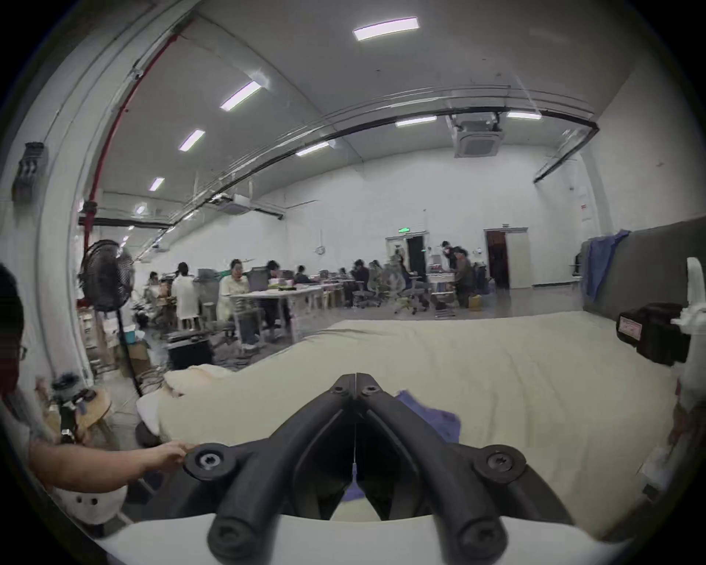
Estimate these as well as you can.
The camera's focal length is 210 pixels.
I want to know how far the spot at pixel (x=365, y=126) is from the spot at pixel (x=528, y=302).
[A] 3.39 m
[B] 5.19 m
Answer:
B
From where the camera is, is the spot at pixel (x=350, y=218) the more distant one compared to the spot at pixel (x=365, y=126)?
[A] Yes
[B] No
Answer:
A
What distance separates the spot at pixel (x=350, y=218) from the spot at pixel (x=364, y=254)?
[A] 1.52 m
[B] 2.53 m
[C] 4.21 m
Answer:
A
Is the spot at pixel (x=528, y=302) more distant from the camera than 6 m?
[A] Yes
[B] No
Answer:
B
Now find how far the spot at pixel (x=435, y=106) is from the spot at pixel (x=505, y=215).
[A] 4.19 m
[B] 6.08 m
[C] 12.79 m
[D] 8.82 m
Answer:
A
